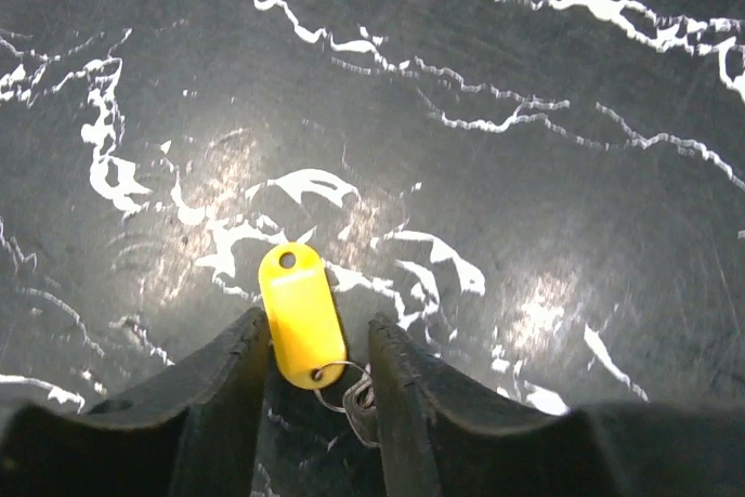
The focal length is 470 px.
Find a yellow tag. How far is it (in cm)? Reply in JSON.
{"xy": [304, 329], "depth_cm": 14.9}
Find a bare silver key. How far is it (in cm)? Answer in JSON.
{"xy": [360, 406], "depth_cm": 14.8}
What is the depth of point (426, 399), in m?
0.08
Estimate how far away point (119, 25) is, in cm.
18.6
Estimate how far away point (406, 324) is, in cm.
15.2
